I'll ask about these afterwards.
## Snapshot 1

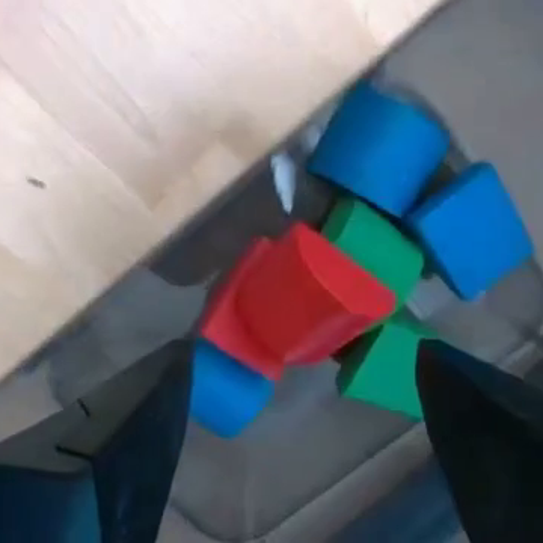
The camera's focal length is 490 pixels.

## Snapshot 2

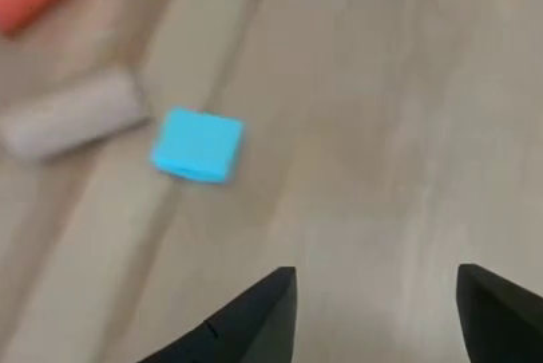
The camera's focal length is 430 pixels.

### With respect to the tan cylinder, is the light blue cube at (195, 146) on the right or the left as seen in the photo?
Right

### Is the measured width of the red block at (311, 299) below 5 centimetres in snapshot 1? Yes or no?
Yes

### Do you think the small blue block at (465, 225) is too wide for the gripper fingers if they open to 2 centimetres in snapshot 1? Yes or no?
Yes

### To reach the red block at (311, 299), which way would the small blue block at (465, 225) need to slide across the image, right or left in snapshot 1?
Left

